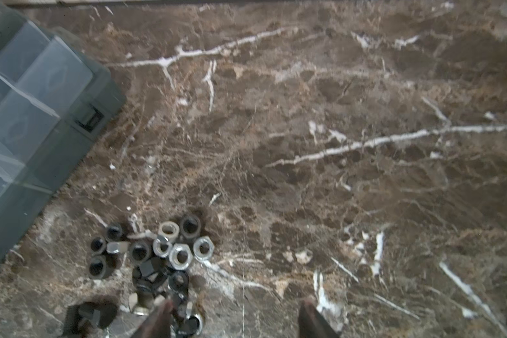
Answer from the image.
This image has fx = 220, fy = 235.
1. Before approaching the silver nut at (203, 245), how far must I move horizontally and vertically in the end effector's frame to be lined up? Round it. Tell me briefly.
Shift 0.03 meters to the left and 0.06 meters down.
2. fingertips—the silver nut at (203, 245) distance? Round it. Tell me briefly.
I estimate 0.14 meters.
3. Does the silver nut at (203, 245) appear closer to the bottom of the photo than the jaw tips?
No.
